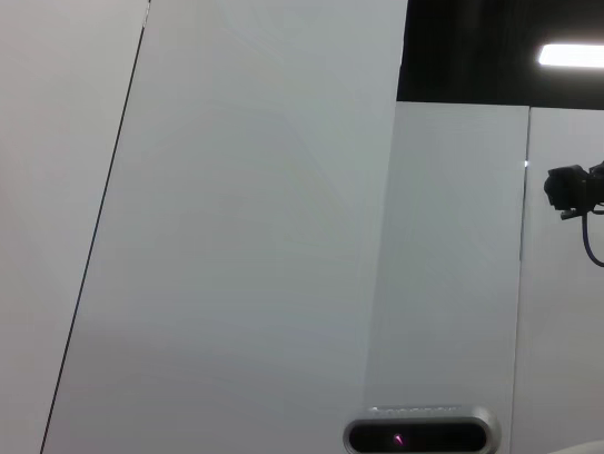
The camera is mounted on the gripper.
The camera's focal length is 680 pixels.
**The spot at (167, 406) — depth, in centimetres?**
81.2 centimetres.

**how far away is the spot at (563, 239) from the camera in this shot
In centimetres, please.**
145.8 centimetres.

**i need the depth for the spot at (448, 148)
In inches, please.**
61.6 inches.

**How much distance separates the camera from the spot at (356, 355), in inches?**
32.7 inches.

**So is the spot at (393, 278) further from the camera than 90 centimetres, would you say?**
Yes.

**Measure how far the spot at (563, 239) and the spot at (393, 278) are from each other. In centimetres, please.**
36.2 centimetres.

